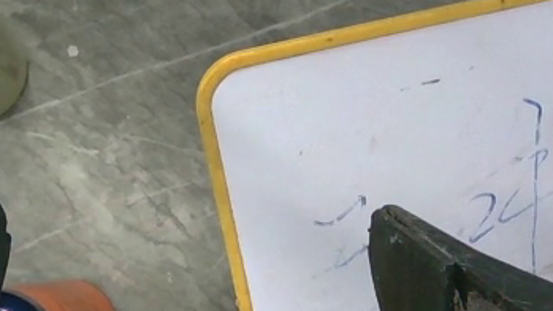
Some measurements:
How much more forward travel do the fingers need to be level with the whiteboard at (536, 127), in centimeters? 9.1 cm ahead.
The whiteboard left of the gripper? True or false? false
